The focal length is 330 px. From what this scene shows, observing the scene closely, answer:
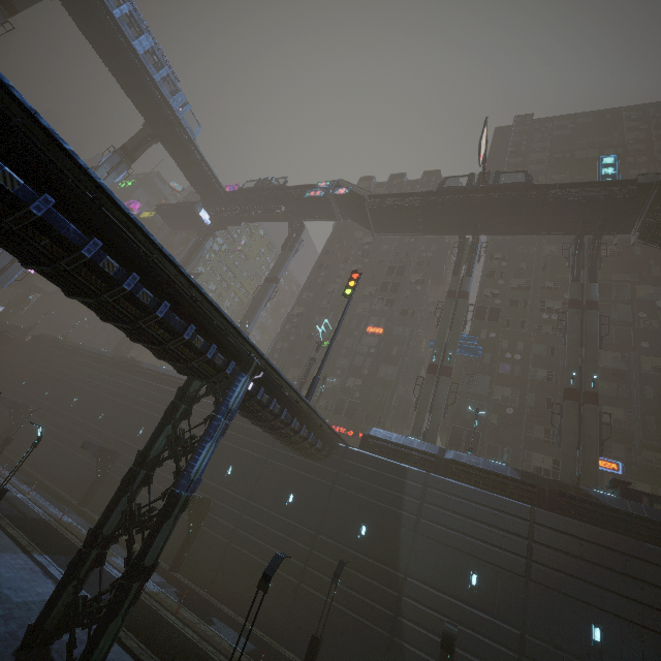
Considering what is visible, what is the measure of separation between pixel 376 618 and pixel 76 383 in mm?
40119

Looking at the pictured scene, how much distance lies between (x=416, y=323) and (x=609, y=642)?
3171cm

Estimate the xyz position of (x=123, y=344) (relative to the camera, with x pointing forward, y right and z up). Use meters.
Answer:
(46.69, -29.25, -1.97)

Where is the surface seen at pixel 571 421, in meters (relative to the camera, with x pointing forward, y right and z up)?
(24.70, 18.03, -6.83)

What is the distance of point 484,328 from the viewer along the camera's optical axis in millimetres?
37094

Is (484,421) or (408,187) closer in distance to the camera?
(484,421)

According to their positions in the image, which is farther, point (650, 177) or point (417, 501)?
point (650, 177)

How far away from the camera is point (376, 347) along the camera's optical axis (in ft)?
133

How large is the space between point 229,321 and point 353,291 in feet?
38.2

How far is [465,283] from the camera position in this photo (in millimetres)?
34844

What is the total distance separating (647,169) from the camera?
44219mm

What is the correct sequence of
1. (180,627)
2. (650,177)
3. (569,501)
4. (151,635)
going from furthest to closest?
1. (650,177)
2. (569,501)
3. (180,627)
4. (151,635)

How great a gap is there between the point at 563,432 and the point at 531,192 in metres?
21.5

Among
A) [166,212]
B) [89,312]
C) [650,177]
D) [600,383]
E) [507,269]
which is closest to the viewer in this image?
[650,177]

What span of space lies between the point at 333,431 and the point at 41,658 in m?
15.9

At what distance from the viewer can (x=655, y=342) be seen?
32.2 metres

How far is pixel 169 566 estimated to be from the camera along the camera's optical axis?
23156mm

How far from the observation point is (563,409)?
25594 millimetres

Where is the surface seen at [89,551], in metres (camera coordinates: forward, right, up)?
(12.23, -8.92, -8.16)

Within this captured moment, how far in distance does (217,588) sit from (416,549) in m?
13.7

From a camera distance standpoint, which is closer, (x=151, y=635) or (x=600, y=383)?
(x=151, y=635)

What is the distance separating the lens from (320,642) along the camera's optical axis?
49.8 feet

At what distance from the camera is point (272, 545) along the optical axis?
22672mm
